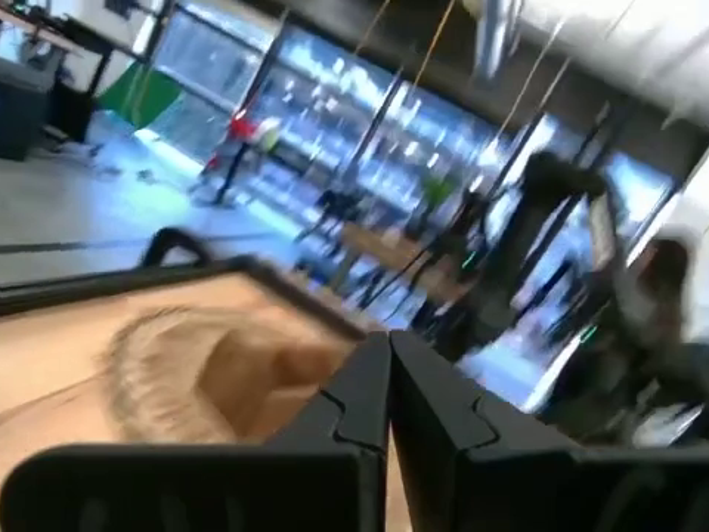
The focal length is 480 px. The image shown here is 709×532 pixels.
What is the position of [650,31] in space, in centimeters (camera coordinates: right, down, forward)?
(194.9, -154.1, 316.8)

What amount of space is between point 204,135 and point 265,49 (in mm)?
940

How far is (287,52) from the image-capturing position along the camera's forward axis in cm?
419.9

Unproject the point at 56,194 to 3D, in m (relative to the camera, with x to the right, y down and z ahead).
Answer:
(-1.841, -0.443, 2.914)

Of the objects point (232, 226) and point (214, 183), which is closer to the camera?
point (232, 226)

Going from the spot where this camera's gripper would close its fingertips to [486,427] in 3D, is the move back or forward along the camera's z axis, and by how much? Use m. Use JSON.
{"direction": "back", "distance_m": 0.047}

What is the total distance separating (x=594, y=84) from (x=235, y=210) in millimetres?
3141

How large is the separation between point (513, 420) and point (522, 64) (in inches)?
168.08

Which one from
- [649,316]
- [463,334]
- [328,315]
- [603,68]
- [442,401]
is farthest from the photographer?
[603,68]

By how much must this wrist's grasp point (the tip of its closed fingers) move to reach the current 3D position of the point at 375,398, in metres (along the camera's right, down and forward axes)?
(-0.005, 0.000, -0.037)

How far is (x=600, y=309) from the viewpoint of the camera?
564mm

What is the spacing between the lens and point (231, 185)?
4.380 meters

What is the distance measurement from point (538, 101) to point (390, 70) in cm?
121.7

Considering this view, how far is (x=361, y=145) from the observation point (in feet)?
13.446

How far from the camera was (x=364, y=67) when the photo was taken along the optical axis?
13.335 ft

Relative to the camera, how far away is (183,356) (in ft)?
1.558

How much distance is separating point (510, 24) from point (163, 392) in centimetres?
393.7

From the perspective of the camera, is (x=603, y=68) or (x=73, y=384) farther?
(x=603, y=68)

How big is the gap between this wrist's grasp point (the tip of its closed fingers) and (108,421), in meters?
0.320

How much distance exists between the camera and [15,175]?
287.4 centimetres

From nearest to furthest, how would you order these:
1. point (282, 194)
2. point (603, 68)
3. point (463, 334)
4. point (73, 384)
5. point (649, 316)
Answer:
point (73, 384) < point (649, 316) < point (463, 334) < point (603, 68) < point (282, 194)

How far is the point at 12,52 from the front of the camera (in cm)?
325.3

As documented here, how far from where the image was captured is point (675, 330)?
1.720 ft

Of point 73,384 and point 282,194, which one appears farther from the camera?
point 282,194

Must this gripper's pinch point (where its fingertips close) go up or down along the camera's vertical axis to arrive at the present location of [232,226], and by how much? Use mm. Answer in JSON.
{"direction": "up", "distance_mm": 346}

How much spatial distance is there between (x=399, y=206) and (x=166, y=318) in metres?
3.608

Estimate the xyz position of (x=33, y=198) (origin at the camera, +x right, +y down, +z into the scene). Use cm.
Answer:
(-184.3, -38.5, 269.6)
